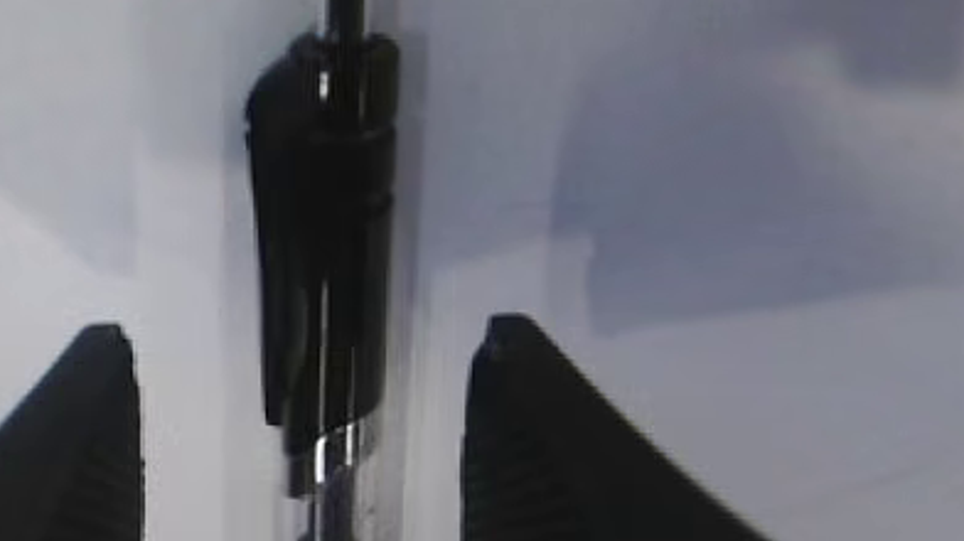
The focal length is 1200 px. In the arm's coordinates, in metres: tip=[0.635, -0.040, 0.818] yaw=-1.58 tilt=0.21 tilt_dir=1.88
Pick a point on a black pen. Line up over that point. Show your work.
Black pen: at (328, 372)
Where the gripper would land: (309, 300)
Offset right in the image ≈ 0.003 m
Offset up in the image ≈ -0.009 m
Image right, in the arm's axes = (cos(yaw), sin(yaw)) = (cos(-1.58), sin(-1.58)) = (-0.009, -1.000)
Image up, in the arm's axes = (-sin(yaw), cos(yaw)) = (1.000, -0.009)
Move = offset right · image right + offset up · image up = 0.003 · (-0.009, -1.000) + (-0.009) · (1.000, -0.009) = (-0.009, -0.003) m
New position = tip + move = (0.635, -0.040) + (-0.009, -0.003) = (0.626, -0.043) m
Length of the move = √((-0.009)² + (-0.003)²) = 0.009 m
Lined up before the move (within 0.02 m)? 0.009 < 0.02, so yes
